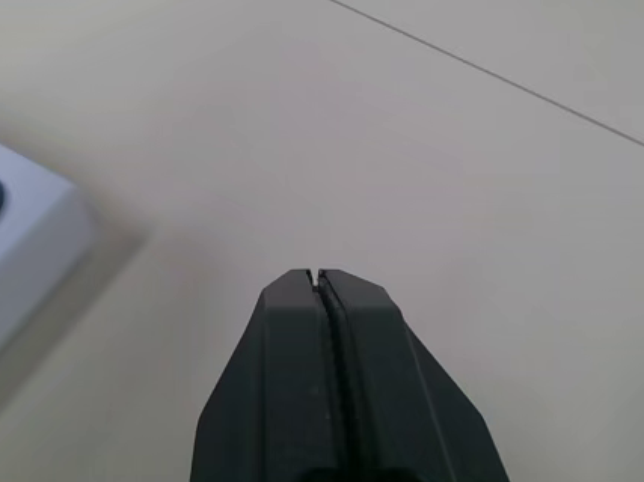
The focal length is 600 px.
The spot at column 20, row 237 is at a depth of 13.9 cm.
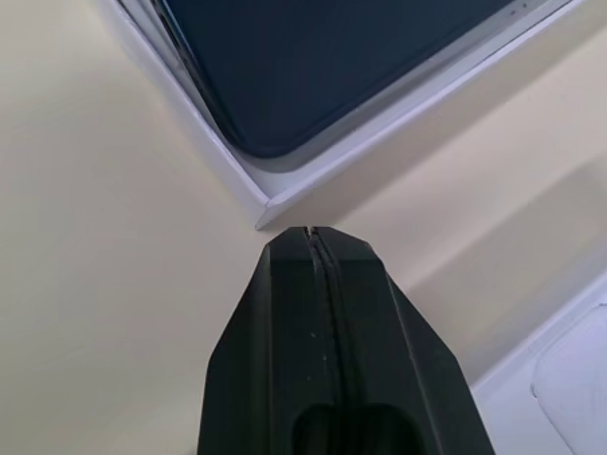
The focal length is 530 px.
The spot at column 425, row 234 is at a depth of 14.6 cm.
